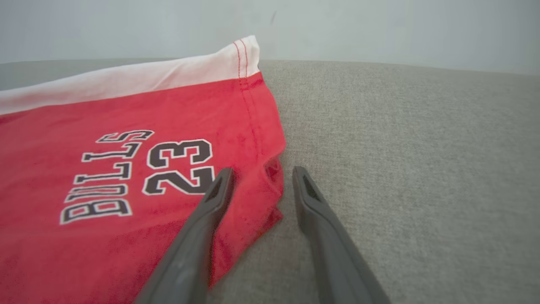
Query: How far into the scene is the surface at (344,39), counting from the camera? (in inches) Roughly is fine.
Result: 14 inches.
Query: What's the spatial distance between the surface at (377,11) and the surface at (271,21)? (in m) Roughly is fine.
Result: 0.17 metres.
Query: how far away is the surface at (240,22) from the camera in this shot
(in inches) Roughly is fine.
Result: 15 inches.
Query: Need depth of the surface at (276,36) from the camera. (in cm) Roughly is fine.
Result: 38 centimetres.
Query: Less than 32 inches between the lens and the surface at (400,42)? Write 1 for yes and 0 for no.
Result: 1
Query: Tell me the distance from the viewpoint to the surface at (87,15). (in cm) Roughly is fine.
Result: 42 centimetres.
